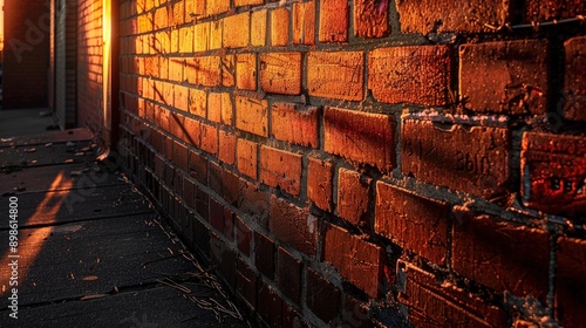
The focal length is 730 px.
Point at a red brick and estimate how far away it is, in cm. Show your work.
Position in the image: (457, 156)
Edge pixels: (401, 144), (508, 168)
Span in pixels = sqrt((508 - 401)^2 + (168 - 144)^2) = 110 px
Actual span ≈ 15.0 cm
Depth = focal length * actual span / span in pixels = 730 * 15.0 / 110 = 99.5 cm
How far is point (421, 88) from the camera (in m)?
1.060
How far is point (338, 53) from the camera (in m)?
1.246
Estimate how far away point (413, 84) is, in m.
1.075
